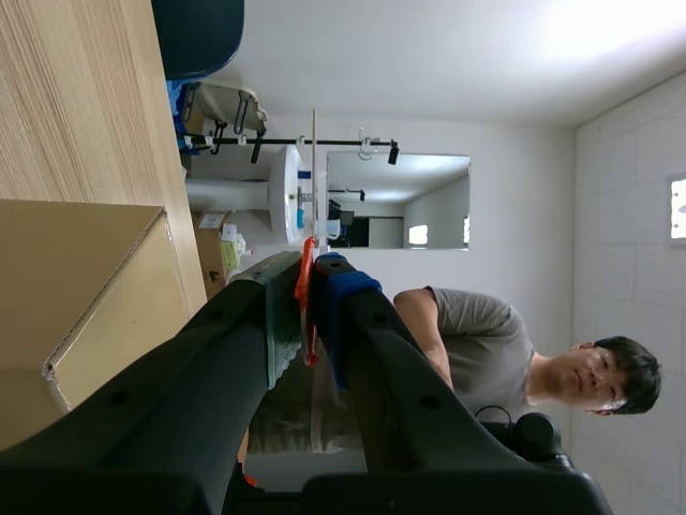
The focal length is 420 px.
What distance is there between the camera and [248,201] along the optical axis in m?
2.31

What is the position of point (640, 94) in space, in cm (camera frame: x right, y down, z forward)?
(143.8, -79.1, 204.5)

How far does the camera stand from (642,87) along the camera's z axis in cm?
196.9

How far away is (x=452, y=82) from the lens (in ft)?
6.47

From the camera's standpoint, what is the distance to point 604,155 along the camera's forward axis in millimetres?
2285

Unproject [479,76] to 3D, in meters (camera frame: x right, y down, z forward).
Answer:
(0.598, -0.819, 1.915)

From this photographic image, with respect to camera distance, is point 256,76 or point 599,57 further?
point 256,76

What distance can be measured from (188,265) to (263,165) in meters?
1.96

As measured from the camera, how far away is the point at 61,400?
120mm

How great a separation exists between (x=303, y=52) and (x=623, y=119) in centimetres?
166.8

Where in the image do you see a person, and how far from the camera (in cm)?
(482, 344), 99.5 cm

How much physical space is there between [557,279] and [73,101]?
8.882 ft

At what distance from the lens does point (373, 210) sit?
8.889 ft

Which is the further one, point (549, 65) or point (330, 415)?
point (549, 65)

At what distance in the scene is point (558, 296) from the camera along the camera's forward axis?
2553 millimetres

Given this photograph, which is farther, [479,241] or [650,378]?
[479,241]

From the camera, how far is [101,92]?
0.32 metres

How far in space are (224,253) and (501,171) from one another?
1.67m
